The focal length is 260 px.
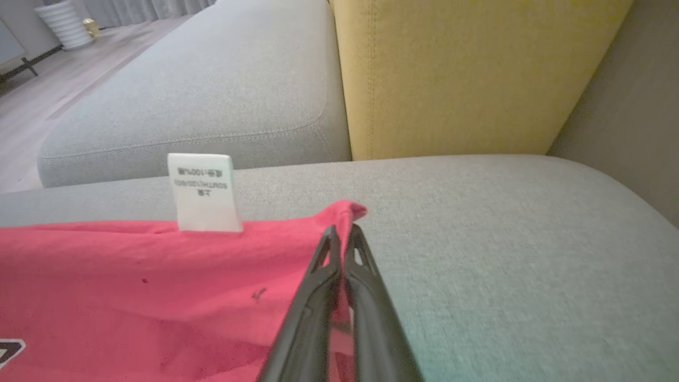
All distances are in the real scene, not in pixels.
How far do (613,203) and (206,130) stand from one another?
506 mm

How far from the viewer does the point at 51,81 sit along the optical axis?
5.719ft

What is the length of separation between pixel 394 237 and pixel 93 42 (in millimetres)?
3708

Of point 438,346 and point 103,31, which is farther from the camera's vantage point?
point 103,31

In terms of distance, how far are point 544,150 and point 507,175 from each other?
0.633ft

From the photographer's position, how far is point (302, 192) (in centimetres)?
24.9

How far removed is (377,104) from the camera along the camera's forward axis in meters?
0.334

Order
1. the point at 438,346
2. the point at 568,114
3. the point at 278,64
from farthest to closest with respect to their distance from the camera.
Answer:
the point at 278,64, the point at 568,114, the point at 438,346

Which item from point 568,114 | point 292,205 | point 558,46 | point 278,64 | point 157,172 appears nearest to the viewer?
point 292,205

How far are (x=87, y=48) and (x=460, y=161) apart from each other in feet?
11.435

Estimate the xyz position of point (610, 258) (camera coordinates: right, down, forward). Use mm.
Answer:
(199, 34, 184)

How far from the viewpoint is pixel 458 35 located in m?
0.262

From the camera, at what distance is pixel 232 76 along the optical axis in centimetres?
47.6

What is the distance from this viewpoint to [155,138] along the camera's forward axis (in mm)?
406

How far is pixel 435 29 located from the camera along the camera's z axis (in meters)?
0.259

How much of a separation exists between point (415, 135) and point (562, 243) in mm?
214

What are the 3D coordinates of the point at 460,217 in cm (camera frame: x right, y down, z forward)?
(9.9, 0.4, 21.5)

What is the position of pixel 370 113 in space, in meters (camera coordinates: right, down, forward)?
(0.040, -0.134, 0.352)

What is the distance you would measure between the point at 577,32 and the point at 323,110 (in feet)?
1.085

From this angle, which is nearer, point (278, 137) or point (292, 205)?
point (292, 205)

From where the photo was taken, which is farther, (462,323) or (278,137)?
(278,137)

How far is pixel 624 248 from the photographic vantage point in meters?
0.191

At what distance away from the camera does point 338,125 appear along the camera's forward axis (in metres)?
0.448
